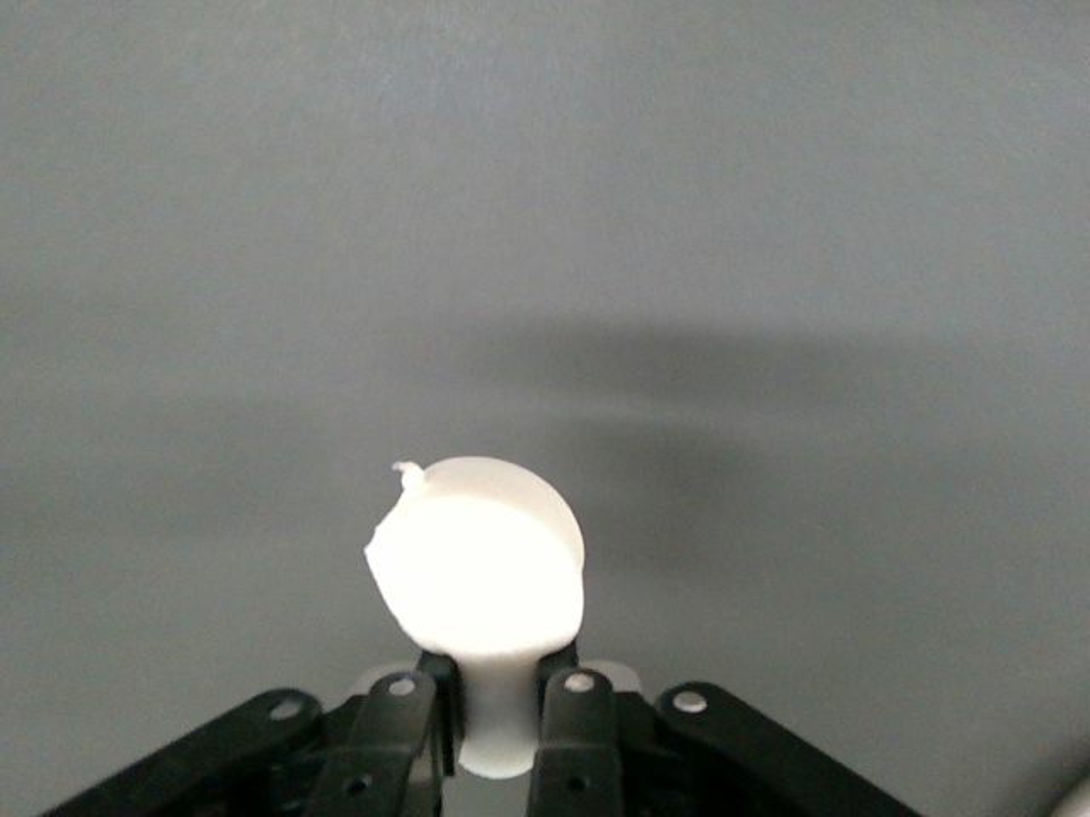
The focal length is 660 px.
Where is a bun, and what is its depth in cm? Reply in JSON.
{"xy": [484, 567], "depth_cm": 12.3}
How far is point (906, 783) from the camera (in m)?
0.388
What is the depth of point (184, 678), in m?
0.350
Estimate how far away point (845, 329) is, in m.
0.297
